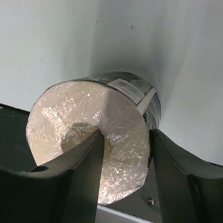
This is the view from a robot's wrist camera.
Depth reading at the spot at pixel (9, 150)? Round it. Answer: 13 in.
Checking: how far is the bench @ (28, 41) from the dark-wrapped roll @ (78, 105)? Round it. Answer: 7 in.
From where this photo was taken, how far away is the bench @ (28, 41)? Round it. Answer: 10 in.
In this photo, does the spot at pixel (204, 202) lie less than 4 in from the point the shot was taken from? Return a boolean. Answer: True
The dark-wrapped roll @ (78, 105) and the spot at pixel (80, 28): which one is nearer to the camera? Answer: The dark-wrapped roll @ (78, 105).
